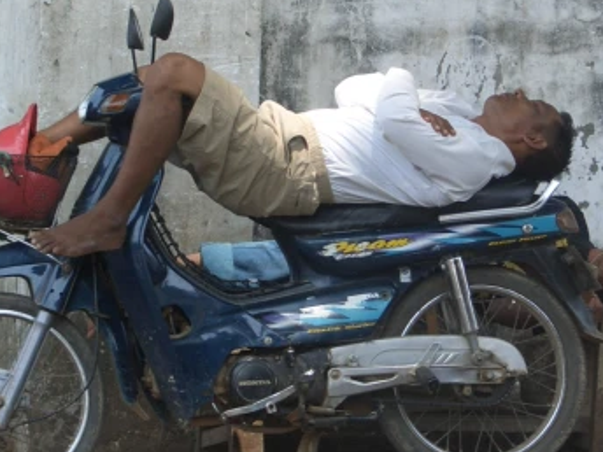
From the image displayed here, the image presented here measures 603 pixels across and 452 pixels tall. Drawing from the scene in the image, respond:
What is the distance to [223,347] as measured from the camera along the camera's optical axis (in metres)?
11.8

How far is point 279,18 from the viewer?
12.8 metres

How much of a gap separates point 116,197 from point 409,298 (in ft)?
4.04

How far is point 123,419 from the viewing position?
12.7 m

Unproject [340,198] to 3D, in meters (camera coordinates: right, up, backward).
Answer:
(0.13, 0.09, -12.03)

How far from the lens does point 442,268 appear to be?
12076 mm

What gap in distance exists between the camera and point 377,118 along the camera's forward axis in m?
11.7

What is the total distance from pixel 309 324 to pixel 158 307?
519 millimetres

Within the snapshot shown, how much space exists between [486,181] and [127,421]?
5.09ft

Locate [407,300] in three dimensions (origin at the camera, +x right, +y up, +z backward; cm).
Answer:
(34, -24, -1213)

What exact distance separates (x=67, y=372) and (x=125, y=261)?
539 mm

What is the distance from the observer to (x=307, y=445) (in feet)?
40.1

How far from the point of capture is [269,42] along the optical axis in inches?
503

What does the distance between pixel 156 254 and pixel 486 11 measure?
6.17 ft

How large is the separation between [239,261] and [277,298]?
450mm

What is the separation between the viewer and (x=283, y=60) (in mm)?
12813

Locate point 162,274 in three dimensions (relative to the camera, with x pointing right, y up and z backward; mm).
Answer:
(-434, -150, -11772)

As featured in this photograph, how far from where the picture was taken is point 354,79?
12267 mm
